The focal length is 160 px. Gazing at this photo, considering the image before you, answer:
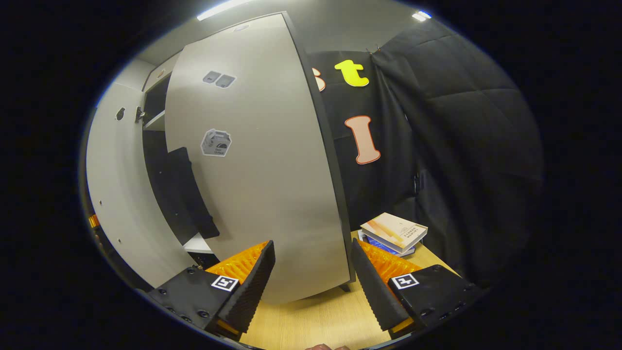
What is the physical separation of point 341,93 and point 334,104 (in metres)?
0.099

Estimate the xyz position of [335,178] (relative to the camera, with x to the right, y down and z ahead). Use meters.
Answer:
(0.039, -0.001, 0.259)

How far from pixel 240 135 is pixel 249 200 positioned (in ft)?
0.363

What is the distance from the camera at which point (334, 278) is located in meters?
0.317

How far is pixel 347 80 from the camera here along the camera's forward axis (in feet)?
2.396

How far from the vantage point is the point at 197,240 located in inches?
13.96

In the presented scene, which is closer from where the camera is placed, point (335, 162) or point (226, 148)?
point (226, 148)

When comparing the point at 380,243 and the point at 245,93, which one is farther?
the point at 380,243

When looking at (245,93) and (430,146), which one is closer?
(245,93)

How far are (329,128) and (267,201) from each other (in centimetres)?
16.5

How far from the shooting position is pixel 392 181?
87.3 centimetres

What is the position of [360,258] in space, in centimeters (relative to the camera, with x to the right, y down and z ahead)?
(4.0, 7.6, 10.9)

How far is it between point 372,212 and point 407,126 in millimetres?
641

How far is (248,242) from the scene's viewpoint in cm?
23.3

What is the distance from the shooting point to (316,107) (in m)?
0.227

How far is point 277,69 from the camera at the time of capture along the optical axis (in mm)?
195

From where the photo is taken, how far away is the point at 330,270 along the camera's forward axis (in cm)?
30.3

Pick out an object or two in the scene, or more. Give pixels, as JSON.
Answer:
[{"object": "long black handle", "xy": [186, 192]}, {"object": "shoe cabinet", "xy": [155, 104]}, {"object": "pale wooden floor", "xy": [316, 321]}]
